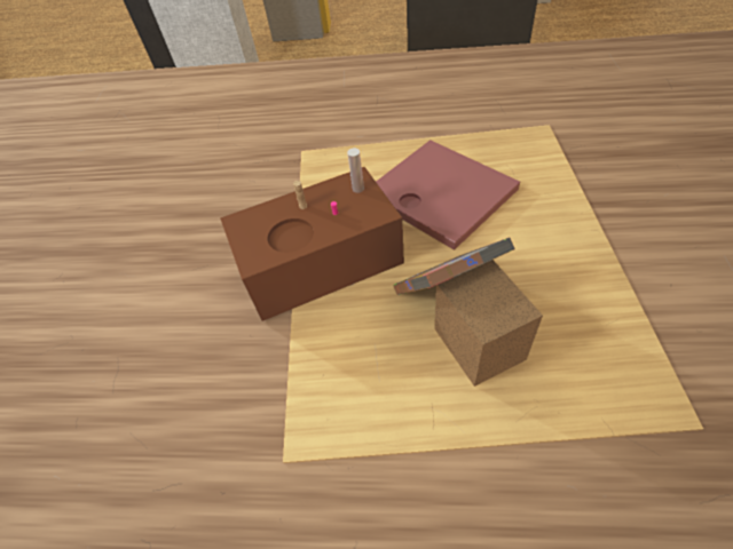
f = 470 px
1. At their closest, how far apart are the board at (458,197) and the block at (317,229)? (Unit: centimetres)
1.2 cm
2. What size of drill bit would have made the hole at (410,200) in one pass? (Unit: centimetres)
2.1 cm
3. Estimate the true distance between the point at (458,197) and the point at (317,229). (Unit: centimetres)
14.6 cm
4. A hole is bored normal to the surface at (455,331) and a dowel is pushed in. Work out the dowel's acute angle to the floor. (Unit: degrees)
0 degrees
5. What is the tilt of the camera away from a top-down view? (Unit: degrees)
39 degrees
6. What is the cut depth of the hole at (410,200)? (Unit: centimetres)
0.4 cm
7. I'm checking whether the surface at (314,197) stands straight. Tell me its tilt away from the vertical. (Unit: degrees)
90 degrees
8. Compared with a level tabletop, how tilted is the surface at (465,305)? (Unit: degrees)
0 degrees
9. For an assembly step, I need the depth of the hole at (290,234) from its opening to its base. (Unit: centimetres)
0.4 cm
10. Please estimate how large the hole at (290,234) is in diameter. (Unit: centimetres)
3.6 cm
